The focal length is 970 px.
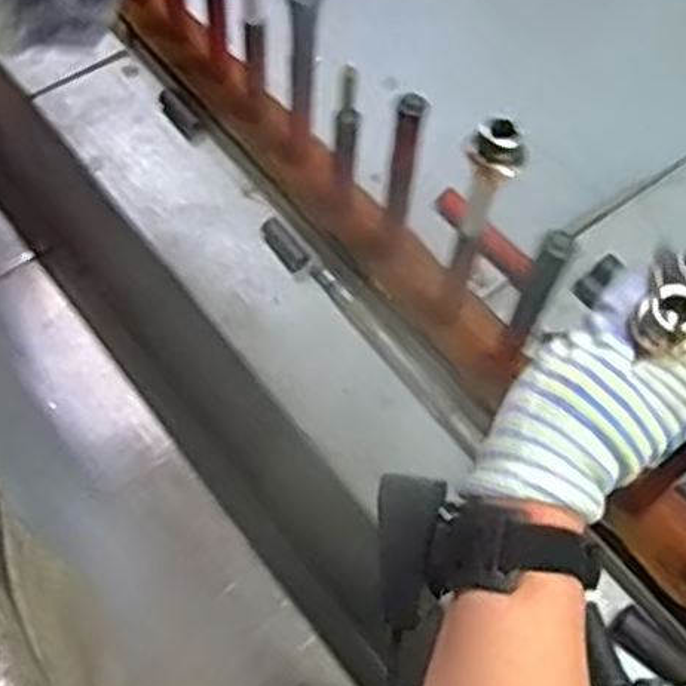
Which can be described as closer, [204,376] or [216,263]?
[216,263]

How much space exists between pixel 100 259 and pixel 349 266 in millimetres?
312

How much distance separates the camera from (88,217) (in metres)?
0.89

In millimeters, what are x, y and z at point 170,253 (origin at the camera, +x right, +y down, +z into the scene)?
(-121, -63, 675)

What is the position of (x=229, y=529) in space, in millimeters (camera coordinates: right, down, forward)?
(-91, 150, 777)

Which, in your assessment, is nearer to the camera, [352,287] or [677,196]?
[352,287]

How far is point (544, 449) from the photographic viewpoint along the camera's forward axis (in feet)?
1.39

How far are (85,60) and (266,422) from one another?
1.075 ft

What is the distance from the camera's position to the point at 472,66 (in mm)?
843

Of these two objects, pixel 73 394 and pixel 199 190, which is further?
pixel 73 394

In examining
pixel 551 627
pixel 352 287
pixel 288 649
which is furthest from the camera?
pixel 288 649

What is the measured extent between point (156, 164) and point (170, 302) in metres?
0.15

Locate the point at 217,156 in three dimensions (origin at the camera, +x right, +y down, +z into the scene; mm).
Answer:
(-95, -141, 728)

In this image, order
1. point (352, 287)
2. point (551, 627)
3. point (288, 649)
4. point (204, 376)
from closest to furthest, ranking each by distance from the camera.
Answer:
point (551, 627)
point (352, 287)
point (288, 649)
point (204, 376)

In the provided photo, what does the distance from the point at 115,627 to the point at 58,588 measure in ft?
0.17

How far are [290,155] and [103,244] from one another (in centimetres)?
26.4

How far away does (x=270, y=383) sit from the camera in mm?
644

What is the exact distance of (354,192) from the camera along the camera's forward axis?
2.155 feet

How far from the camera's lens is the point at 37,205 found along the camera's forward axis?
0.91 m

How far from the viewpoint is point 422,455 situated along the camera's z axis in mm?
592

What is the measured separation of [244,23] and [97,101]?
0.544 ft

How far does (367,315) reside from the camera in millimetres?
648

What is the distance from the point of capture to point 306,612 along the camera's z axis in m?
0.73
